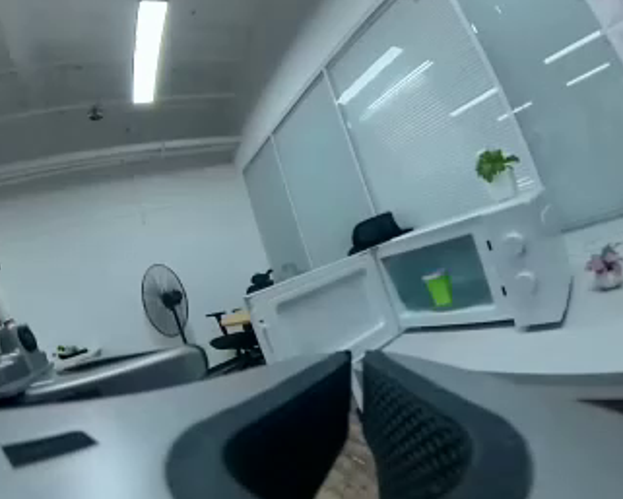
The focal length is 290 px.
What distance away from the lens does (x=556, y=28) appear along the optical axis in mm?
728

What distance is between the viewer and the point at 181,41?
2.672 meters

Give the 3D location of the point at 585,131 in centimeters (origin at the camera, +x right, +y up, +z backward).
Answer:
(109.4, 45.3, -79.6)

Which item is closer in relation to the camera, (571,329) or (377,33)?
(571,329)

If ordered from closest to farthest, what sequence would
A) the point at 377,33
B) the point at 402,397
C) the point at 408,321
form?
the point at 402,397
the point at 408,321
the point at 377,33

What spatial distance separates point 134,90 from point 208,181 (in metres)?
1.600

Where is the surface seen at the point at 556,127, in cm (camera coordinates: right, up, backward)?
(102.1, 49.7, -89.0)

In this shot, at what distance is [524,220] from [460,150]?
3.476ft

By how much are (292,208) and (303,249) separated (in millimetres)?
425

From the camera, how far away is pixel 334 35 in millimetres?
1773

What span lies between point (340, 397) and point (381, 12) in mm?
2040

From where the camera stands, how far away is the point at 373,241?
1.813m

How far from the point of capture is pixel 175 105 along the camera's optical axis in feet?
11.009

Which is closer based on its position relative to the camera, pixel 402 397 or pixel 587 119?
pixel 402 397

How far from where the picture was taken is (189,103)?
3.373m

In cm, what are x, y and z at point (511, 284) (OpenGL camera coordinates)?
(38.0, -7.9, -48.4)

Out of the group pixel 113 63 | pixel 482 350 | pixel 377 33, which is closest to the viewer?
pixel 482 350

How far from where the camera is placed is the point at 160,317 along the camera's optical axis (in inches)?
121.62

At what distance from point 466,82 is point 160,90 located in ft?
12.051

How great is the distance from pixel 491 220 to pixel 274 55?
279.5cm

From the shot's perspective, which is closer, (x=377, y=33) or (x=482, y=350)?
(x=482, y=350)

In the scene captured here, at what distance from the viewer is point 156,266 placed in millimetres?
3207

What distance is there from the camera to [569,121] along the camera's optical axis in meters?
0.834
